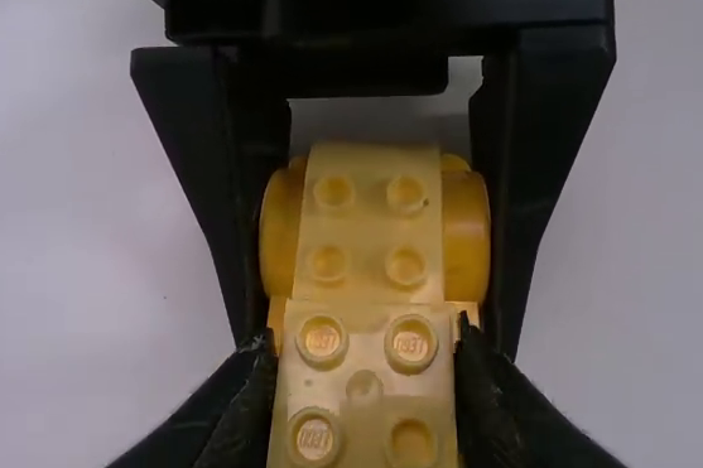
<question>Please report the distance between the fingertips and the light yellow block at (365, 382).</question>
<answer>8 mm.</answer>
